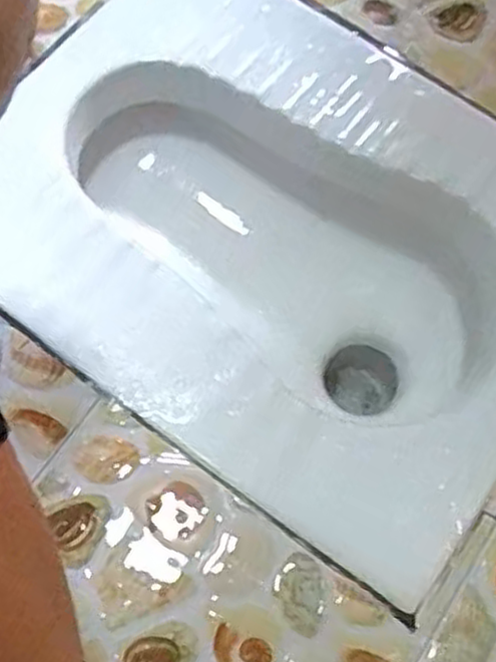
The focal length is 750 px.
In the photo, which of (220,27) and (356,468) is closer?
(356,468)

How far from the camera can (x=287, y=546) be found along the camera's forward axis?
0.541 m

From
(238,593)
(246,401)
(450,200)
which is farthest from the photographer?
(450,200)

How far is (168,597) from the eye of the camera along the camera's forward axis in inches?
20.42

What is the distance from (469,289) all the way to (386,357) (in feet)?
0.386

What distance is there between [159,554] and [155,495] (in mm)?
43

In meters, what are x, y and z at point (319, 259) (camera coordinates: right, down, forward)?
(0.073, -0.072, 0.799)

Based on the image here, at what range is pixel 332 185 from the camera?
0.743m

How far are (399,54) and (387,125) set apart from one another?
0.241 feet

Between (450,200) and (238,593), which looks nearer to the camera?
(238,593)

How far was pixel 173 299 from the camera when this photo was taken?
622 millimetres

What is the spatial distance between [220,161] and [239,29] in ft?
0.403

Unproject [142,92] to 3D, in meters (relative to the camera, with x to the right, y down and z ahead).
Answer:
(-0.107, -0.235, 0.770)

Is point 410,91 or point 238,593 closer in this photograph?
point 238,593

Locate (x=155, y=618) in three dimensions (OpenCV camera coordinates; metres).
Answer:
(-0.066, 0.205, 0.511)

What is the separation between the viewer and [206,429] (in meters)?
0.573

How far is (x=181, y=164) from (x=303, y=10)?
184mm

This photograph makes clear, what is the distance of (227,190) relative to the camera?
789mm

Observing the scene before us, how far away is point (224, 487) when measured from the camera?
0.557 metres

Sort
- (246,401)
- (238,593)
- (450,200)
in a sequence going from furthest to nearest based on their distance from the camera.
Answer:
(450,200), (246,401), (238,593)

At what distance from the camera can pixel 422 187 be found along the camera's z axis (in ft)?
2.313

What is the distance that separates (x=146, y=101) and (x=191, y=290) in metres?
0.252

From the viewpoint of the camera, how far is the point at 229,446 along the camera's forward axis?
0.571 metres
